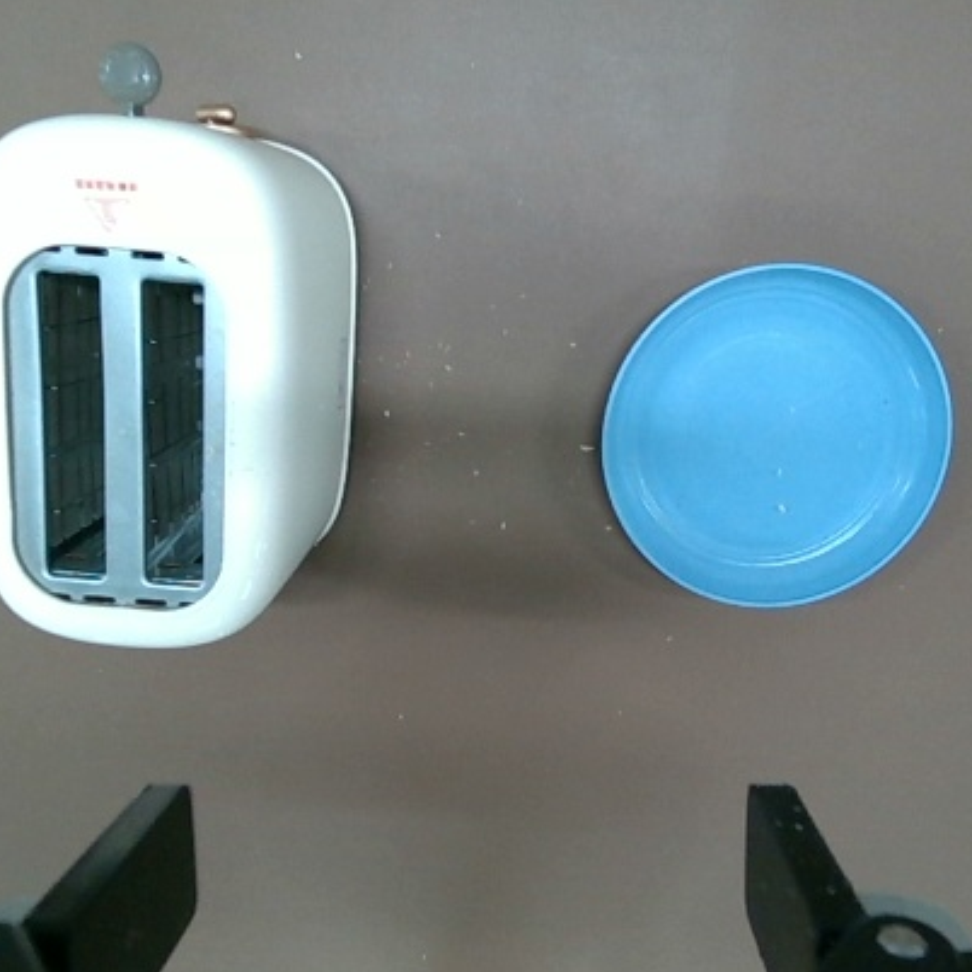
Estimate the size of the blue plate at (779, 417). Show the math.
Physical size ≈ 19.8 cm
Edges: (603, 435), (951, 435)
Size in pixels = 951 − 603 = 348 px
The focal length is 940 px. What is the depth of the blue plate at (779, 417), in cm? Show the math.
Distance = focal length × physical size / size in pixels = 940 × 19.8 / 348 = 53.5 cm
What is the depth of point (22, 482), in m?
0.39
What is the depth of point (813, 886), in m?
0.12
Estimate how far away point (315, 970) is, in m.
0.63
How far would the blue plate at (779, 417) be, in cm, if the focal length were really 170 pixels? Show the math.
Distance = focal length × physical size / size in pixels = 170 × 19.8 / 348 = 9.7 cm
